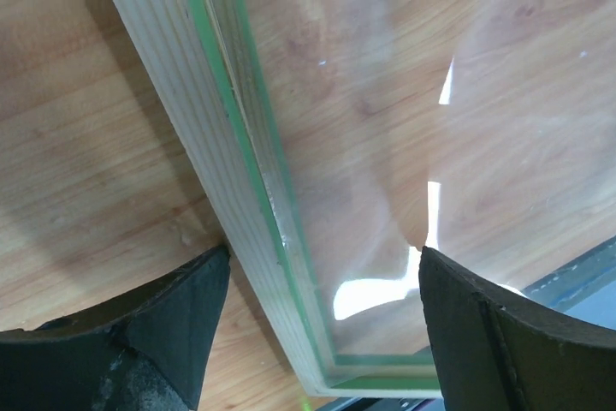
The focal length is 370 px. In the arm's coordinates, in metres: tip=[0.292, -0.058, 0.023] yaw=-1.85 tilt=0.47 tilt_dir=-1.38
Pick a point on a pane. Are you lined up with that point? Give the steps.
Pane: pixel (476, 137)
Spot straight below the gripper: (305, 225)
Error right in the picture ≈ 0.087 m
Error up in the picture ≈ 0.025 m
Picture right, in the arm's axes = (cos(yaw), sin(yaw)) = (cos(-1.85), sin(-1.85)) = (-0.276, -0.961)
Picture up, in the arm's axes = (-sin(yaw), cos(yaw)) = (0.961, -0.276)
Move = error right × picture right + error up × picture up = 0.087 × (-0.276, -0.961) + 0.025 × (0.961, -0.276) = (0.000, -0.091) m
Goal = tip + move = (0.292, -0.058) + (0.000, -0.091) = (0.292, -0.149) m
Distance to move = √(0.000² + (-0.091)²) = 0.091 m
Lined up (within 0.02 m)? 0.091 ≥ 0.02, so no
